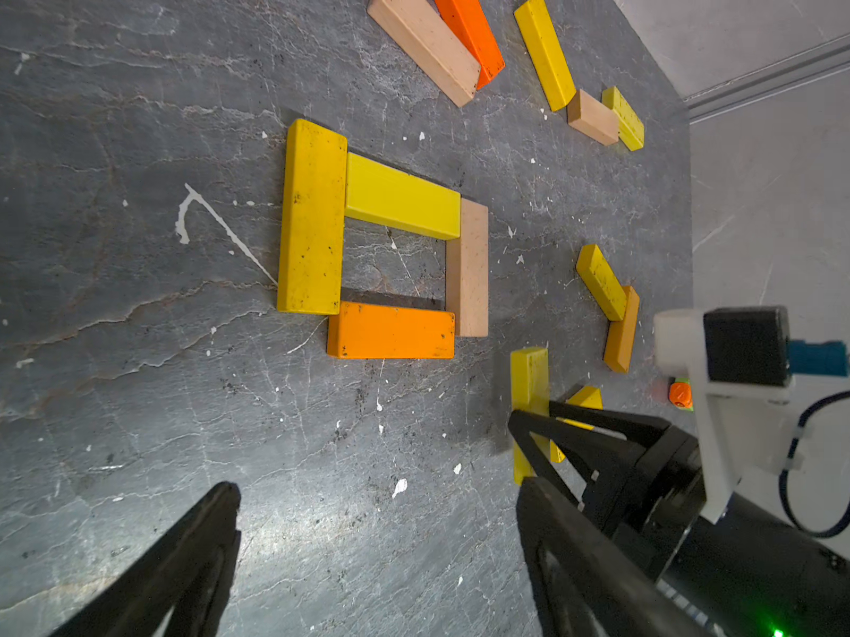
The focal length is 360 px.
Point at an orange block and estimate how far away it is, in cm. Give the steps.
Position in the image: (369, 330)
Edges: (389, 357), (394, 307)
Span in the image = √((394 − 389)² + (357 − 307)²) = 50 px
True span ≈ 2.7 cm
Depth = focal length × true span / span in the image = 360 × 2.7 / 50 = 19.4 cm
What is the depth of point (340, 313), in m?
0.184
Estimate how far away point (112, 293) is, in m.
0.141
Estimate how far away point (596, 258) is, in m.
0.358
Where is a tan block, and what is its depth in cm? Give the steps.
Position in the image: (468, 248)
Edges: (467, 200), (467, 336)
Span in the image = 336 − 200 = 136 px
True span ≈ 8.7 cm
Depth = focal length × true span / span in the image = 360 × 8.7 / 136 = 23.0 cm
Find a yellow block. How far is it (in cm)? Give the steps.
Position in the image: (316, 147)
Edges: (307, 313), (319, 126)
Span in the image = √((319 − 307)² + (313 − 126)²) = 187 px
True span ≈ 8.8 cm
Depth = focal length × true span / span in the image = 360 × 8.8 / 187 = 16.9 cm
